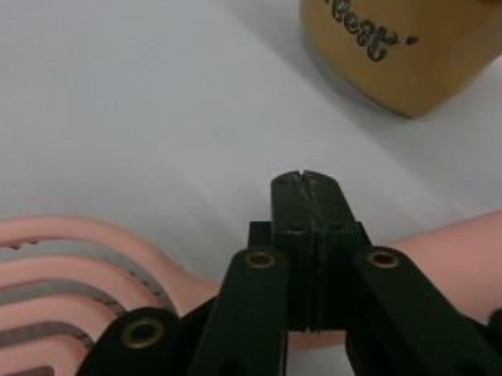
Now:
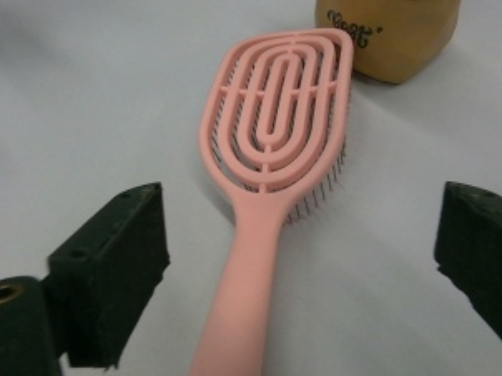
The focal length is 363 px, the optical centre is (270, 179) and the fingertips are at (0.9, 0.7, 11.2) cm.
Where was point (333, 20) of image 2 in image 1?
[333, 7]
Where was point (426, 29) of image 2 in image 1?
[485, 50]
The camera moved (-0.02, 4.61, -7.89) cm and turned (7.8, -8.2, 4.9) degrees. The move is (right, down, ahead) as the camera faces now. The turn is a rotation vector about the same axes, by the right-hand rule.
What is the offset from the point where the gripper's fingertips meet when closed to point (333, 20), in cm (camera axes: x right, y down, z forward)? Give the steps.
Match in image 1: (333, 7)
Lens distortion: small
With the camera's turn undone = (333, 7) rotated by (-7.8, 8.2, -4.9) degrees = (370, 53)
Parallax in x = 370 - 333 = 37 px
Pixels from centre = 370 - 270 = 100 px
Depth = (focal length · move right - pixels from centre · move ahead) / parallax = (363 · (-0.02) - 100 · (-7.89)) / 37 = (-7.26 - (-789)) / 37 = 781.74 / 37 = 21.1 cm
Right of the camera = (x - centre x) · depth / focal length = (333 - 270) · 21.1 / 363 = 3.7 cm
Down from the camera = (y - centre y) · depth / focal length = (20 - 179) · 21.1 / 363 = -9.2 cm
Offset = (right, down, depth) - fingertips = (3.7, -9.2, 21.1) - (0.9, 0.7, 11.2) = (2.8, -9.9, 9.9) cm
If I closed now, would that point be between the fingertips? no
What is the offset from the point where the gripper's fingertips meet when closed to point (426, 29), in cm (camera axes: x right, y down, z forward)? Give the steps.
Match in image 1: (485, 50)
Lens distortion: small
With the camera's turn undone = (485, 50) rotated by (-7.8, 8.2, -4.9) degrees = (539, 73)
Parallax in x = 539 - 426 = 113 px
Pixels from centre = 539 - 270 = 269 px
Depth = (focal length · move right - pixels from centre · move ahead) / parallax = (363 · (-0.02) - 269 · (-7.89)) / 113 = (-7.26 - (-2122.41)) / 113 = 2115.15 / 113 = 18.7 cm
Right of the camera = (x - centre x) · depth / focal length = (426 - 270) · 18.7 / 363 = 8.0 cm
Down from the camera = (y - centre y) · depth / focal length = (29 - 179) · 18.7 / 363 = -7.7 cm
Offset = (right, down, depth) - fingertips = (8.0, -7.7, 18.7) - (0.9, 0.7, 11.2) = (7.1, -8.4, 7.5) cm
If I closed now, would that point be between the fingertips? no
